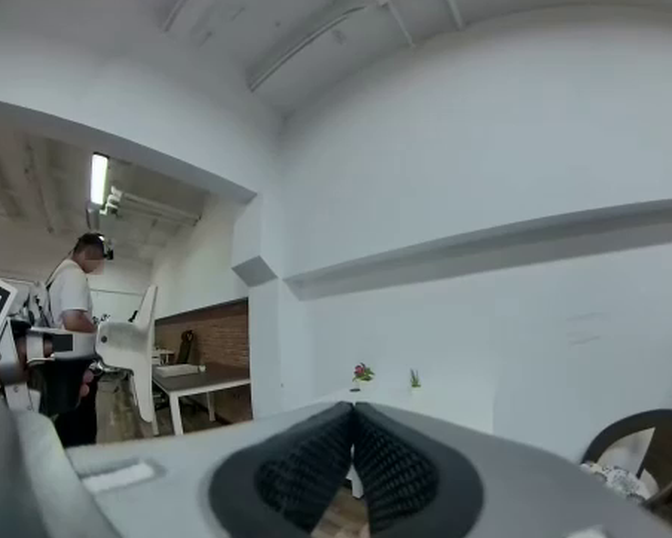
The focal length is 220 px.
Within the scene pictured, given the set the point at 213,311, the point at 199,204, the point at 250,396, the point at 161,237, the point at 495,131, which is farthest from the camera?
the point at 161,237

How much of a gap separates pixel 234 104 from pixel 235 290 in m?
1.672

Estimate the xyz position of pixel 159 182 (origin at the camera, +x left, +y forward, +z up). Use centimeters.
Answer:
(265.8, 288.1, 134.9)

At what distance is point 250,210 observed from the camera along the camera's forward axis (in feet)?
5.719

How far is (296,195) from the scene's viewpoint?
66.30 inches

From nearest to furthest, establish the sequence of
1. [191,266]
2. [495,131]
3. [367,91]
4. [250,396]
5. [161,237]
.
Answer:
[495,131], [367,91], [250,396], [191,266], [161,237]

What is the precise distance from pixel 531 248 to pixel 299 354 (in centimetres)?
154.4

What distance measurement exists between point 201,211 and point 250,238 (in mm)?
2319

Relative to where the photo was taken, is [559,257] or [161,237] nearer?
[559,257]

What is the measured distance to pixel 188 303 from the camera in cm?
295.9

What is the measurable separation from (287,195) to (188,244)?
264.0 centimetres

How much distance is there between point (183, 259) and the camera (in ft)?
11.304

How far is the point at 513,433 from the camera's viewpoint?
2.245 ft

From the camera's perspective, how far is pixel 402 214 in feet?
3.629

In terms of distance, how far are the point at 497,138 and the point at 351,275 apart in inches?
43.93

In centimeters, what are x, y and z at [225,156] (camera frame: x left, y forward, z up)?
(82.4, 152.4, 83.8)

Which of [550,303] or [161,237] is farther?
[161,237]

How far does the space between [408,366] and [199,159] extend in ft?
6.026

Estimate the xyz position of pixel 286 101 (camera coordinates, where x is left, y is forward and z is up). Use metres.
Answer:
(0.516, 1.989, 1.676)

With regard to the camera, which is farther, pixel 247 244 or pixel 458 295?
pixel 247 244

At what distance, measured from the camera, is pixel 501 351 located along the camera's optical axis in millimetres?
825

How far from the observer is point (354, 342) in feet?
4.321

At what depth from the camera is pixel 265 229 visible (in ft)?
5.236
